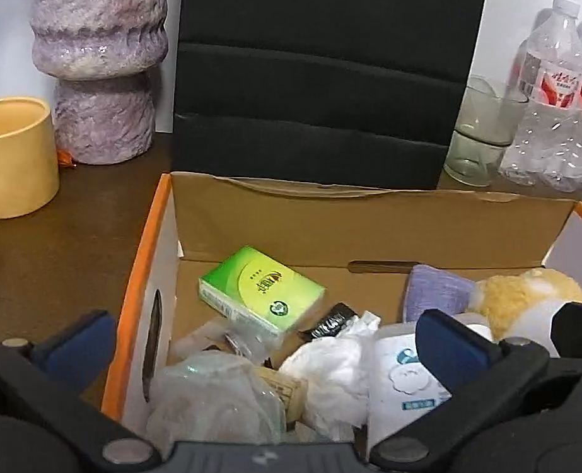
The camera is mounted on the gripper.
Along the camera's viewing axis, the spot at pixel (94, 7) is 0.334 m out.
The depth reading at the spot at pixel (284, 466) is 0.059 m.
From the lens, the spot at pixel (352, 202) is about 0.324 m away.
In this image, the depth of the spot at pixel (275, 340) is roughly 0.275 m.
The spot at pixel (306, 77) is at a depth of 0.389 m.
